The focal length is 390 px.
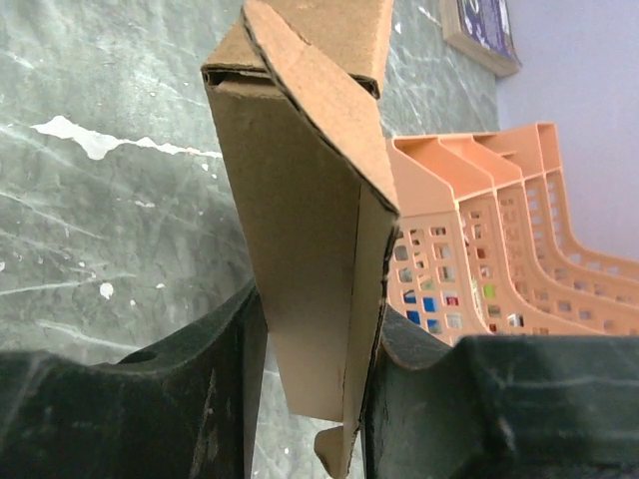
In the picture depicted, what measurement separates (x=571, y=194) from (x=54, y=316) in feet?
2.053

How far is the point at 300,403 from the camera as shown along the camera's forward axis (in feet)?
0.590

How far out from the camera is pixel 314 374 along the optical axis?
15.3cm

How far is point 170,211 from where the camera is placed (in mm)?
238

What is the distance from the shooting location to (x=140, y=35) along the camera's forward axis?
0.233 m

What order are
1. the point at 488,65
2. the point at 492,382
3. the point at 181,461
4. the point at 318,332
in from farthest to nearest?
1. the point at 488,65
2. the point at 318,332
3. the point at 181,461
4. the point at 492,382

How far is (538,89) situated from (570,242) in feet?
0.808

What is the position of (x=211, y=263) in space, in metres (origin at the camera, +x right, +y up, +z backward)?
(-0.075, -0.018, -0.254)

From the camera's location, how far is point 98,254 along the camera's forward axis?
208mm

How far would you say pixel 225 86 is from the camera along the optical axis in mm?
70

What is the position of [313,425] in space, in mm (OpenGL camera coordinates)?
(-11, -147, -303)

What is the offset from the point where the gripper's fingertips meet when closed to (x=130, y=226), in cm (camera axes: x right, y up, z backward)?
(-10.8, 2.3, -7.1)

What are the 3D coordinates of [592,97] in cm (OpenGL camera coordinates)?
(37.8, 19.8, -55.2)

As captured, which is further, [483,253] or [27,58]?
[483,253]

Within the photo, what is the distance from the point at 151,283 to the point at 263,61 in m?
0.192

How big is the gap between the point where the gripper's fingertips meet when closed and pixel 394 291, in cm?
23.2

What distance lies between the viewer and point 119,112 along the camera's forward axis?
0.727ft

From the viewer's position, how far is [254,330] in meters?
0.120

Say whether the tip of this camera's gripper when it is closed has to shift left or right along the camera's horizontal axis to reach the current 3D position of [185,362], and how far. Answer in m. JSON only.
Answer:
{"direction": "left", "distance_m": 0.024}

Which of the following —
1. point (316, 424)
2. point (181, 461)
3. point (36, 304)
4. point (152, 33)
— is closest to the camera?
point (181, 461)

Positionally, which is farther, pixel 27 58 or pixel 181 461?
pixel 27 58

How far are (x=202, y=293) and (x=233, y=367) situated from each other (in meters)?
0.165

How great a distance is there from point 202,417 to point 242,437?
3.5 centimetres

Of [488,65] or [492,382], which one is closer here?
[492,382]

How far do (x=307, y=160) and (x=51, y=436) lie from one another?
0.057m

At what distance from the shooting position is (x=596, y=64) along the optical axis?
549 millimetres

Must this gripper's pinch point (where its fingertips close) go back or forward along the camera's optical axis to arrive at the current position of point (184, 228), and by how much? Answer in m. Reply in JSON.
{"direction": "forward", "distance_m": 0.093}
